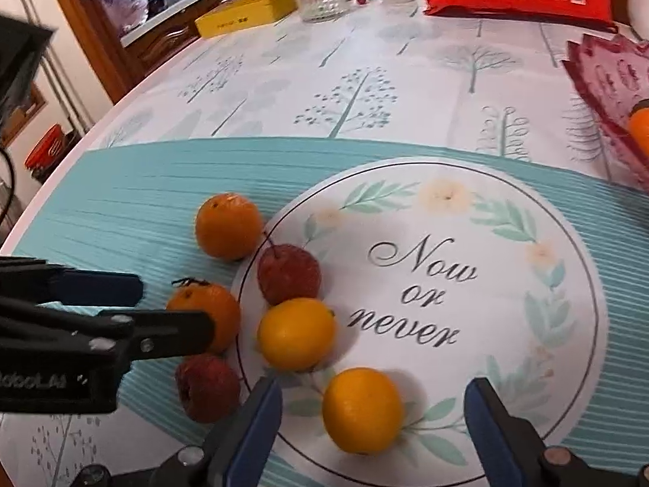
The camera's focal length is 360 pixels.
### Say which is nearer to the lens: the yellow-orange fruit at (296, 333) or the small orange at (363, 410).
It's the small orange.

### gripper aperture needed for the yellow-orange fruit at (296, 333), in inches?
It's about 1.4 inches across.

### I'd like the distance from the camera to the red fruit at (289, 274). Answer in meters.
About 0.169 meters.

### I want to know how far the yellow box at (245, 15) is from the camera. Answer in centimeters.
That's 48.0 centimeters.

